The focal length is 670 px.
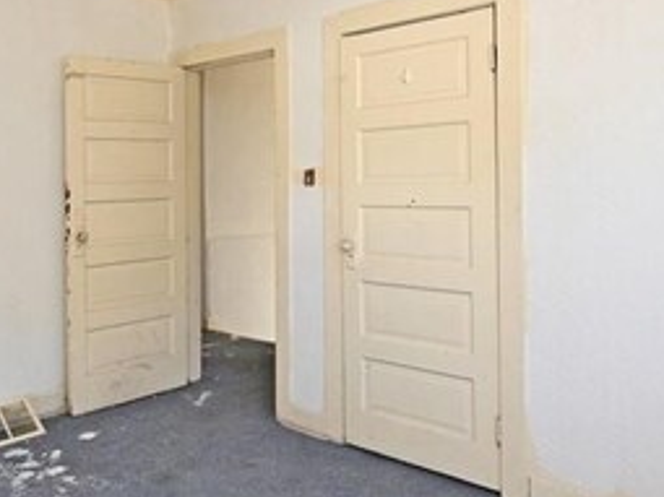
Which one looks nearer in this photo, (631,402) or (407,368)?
(631,402)

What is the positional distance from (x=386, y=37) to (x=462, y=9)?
388 mm

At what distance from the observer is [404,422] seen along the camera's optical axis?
3.30 metres

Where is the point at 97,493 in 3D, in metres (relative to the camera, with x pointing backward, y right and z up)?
(-2.79, -1.00, -1.01)

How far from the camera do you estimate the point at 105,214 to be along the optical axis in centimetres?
372

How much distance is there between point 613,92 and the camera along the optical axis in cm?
262

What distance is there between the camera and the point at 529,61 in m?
2.79

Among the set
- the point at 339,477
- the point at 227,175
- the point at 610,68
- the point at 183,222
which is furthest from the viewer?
the point at 227,175

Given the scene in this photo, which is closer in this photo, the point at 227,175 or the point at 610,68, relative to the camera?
the point at 610,68

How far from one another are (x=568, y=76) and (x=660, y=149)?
42 centimetres

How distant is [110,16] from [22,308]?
1.79 m

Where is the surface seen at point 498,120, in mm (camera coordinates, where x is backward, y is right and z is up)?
(-2892, 654, 541)

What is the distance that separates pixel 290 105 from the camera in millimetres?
3562

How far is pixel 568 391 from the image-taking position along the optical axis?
2.81 meters

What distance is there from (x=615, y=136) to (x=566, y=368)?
2.92ft

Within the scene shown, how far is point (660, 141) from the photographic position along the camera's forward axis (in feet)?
8.35

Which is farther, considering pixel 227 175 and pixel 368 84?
pixel 227 175

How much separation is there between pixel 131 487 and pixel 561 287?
75.7 inches

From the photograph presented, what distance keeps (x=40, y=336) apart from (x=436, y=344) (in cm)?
211

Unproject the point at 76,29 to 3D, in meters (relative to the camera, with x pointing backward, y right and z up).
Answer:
(-3.61, -1.49, 1.27)

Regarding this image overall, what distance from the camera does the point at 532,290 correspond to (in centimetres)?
287

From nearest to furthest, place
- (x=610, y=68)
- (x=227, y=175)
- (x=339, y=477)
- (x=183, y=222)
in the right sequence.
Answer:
(x=610, y=68), (x=339, y=477), (x=183, y=222), (x=227, y=175)

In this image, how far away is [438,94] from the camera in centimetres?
305
